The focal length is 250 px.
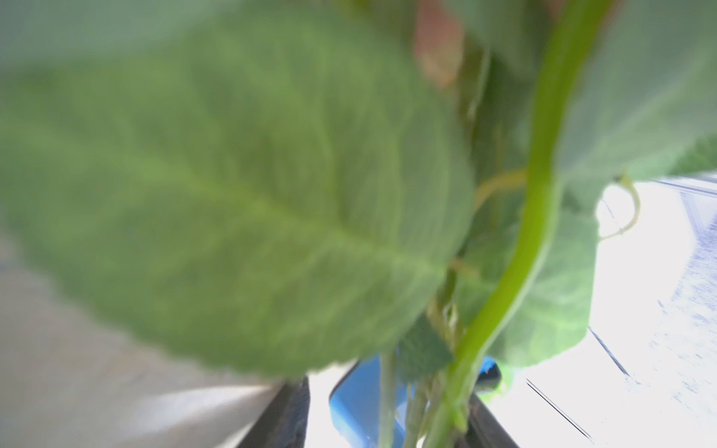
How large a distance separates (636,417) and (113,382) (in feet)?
2.403

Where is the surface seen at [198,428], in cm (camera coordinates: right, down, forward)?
(-4.6, 5.2, 7.0)

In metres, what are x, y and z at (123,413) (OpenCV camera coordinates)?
(-0.052, 0.038, 0.054)

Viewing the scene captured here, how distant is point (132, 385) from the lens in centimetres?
5.4

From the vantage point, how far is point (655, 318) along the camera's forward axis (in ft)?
1.478

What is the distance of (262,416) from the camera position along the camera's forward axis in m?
0.066

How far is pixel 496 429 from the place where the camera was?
6.4 cm

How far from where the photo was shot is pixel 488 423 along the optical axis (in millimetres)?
65

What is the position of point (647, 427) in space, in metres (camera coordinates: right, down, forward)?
(0.509, 0.333, 0.443)

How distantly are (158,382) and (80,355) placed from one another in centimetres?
1.7

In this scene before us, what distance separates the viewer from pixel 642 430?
44.3 cm

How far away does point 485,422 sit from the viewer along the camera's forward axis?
64mm

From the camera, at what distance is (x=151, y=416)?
59mm

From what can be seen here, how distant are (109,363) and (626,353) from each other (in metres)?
0.690

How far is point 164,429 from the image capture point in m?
0.062
